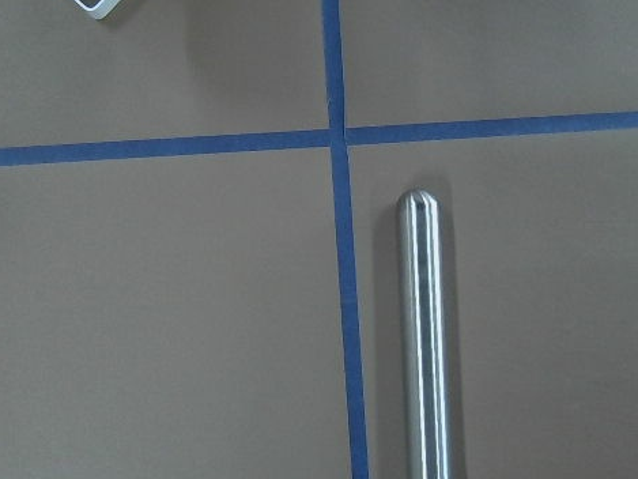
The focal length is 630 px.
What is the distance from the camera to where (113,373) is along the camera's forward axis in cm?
35.5

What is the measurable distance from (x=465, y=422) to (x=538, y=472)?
0.053 metres

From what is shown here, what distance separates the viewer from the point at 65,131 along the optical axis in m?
0.352

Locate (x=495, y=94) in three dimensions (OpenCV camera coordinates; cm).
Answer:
(10.1, -8.3, 36.6)

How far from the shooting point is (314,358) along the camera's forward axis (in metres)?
0.361

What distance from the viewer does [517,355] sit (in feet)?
1.209

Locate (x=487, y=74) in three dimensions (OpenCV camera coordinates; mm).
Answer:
(96, -95, 365)

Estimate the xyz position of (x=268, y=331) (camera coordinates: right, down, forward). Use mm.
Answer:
(-29, 52, 360)

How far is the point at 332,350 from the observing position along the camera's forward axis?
1.188 feet

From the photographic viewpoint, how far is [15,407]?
1.154 ft

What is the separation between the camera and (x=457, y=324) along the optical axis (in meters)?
0.366

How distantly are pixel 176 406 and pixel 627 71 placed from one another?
0.324 metres

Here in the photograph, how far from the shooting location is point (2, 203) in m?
0.350

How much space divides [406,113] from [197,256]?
143 mm

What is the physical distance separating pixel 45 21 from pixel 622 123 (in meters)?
0.332

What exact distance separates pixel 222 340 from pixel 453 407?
0.139 meters

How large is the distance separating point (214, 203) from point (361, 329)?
4.35 inches

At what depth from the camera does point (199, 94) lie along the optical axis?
35.6 cm
